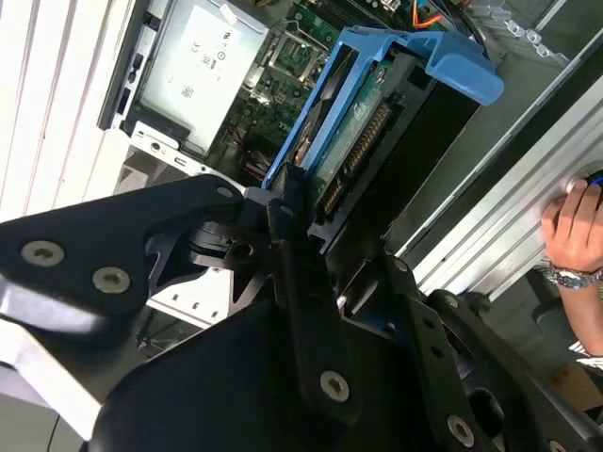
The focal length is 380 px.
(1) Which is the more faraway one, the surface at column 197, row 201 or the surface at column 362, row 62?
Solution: Checking the surface at column 197, row 201 against the surface at column 362, row 62, the farther from the camera turns out to be the surface at column 362, row 62.
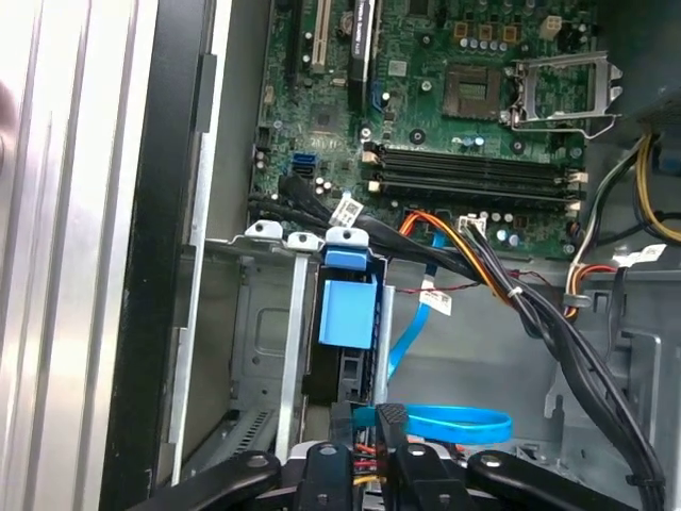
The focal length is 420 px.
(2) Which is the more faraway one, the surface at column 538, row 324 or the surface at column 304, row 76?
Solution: Checking the surface at column 538, row 324 against the surface at column 304, row 76, the farther from the camera turns out to be the surface at column 304, row 76.
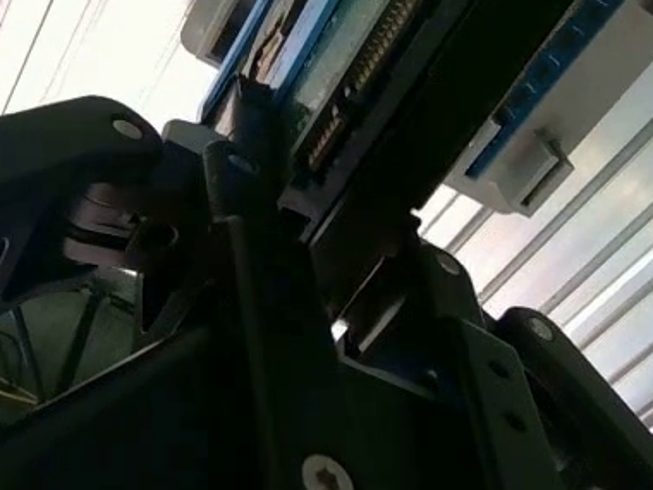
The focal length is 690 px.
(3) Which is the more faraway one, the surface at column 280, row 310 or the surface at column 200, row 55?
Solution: Checking the surface at column 280, row 310 against the surface at column 200, row 55, the farther from the camera turns out to be the surface at column 200, row 55.
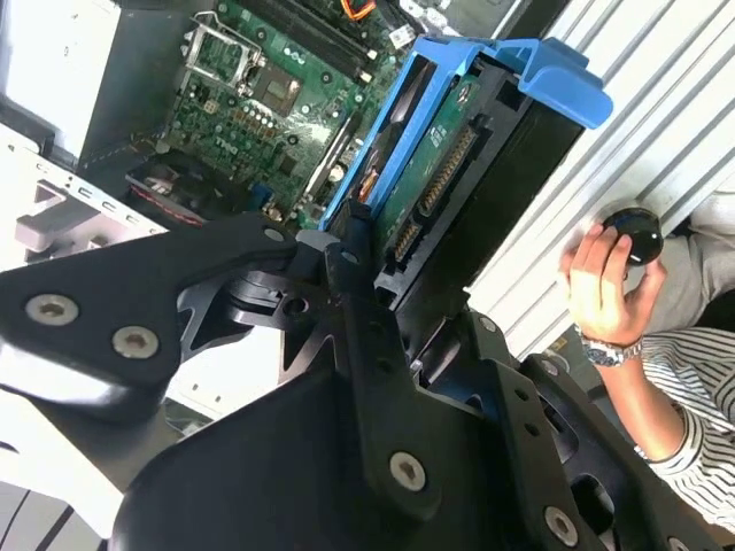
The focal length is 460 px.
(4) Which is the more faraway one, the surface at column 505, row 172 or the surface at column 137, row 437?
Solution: Checking the surface at column 505, row 172 against the surface at column 137, row 437, the farther from the camera turns out to be the surface at column 505, row 172.
